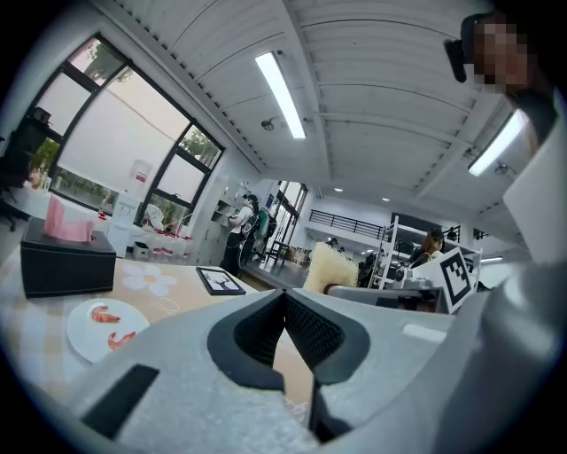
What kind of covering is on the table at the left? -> The table has a tan and white checked covering with a white flower design on it.
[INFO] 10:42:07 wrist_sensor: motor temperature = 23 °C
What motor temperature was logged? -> 23 °C
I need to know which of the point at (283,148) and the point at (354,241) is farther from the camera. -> the point at (354,241)
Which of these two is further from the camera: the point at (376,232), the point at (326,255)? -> the point at (376,232)
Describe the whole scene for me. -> A wide fisheye view looks past a gripper's dark jaws into a bright room with large windows and a white ceiling with long lights. A table on the left holds a black tissue box, a white plate with two orange shrimp-like items and a dark-framed flat object. A few people are around the room, including one whose face is blurred out at the upper right.
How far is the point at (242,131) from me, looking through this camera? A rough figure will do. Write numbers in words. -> two hundred forty-eight centimetres
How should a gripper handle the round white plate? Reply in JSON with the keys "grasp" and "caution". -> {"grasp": "pinch the rim gently and lift slowly", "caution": "keep it level so the items on it don't slide off"}
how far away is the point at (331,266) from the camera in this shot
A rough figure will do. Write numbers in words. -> fourteen centimetres
